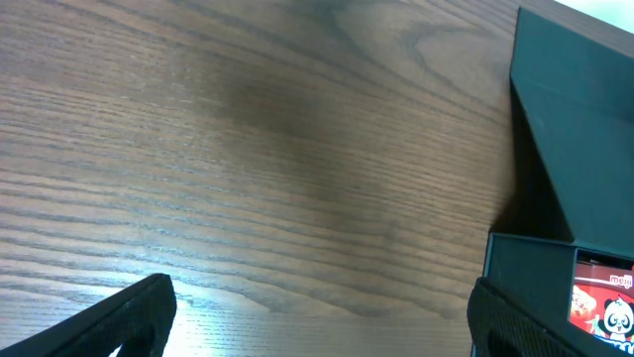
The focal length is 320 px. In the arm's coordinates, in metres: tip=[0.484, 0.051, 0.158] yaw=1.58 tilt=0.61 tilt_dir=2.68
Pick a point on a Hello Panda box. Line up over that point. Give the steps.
Hello Panda box: at (601, 303)
Going straight down, the gripper lands at: (254, 236)
Error right in the image: about 0.249 m
Error up in the image: about -0.047 m
Image right, in the arm's axes = (cos(yaw), sin(yaw)) = (cos(1.58), sin(1.58)) = (-0.009, 1.000)
Image up, in the arm's axes = (-sin(yaw), cos(yaw)) = (-1.000, -0.009)
Move = error right * image right + error up * image up = 0.249 * (-0.009, 1.000) + (-0.047) * (-1.000, -0.009) = (0.045, 0.249) m
New position = tip + move = (0.484, 0.051) + (0.045, 0.249) = (0.529, 0.300) m
Distance to move = sqrt(0.045^2 + 0.249^2) = 0.253 m
Lined up already (within 0.02 m)? 0.253 >= 0.02, so no
